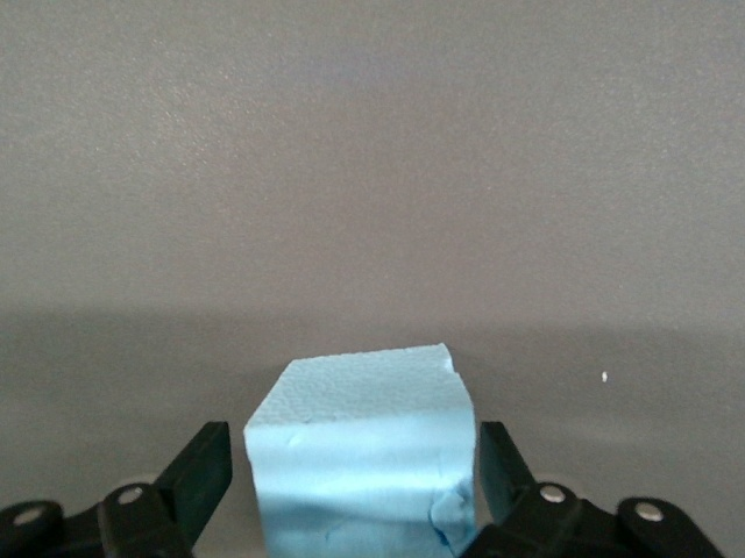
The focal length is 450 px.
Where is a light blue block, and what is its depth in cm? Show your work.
Pixel: (361, 441)
Edge pixels: (253, 471), (474, 448)
Apparent span = sqrt((474 - 253)^2 + (471 - 448)^2) = 222 px
True span: about 5.7 cm
Depth = focal length * true span / apparent span = 450 * 5.7 / 222 = 11.6 cm
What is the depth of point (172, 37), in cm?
15.4
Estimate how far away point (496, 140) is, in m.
0.157
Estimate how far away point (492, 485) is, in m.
0.131
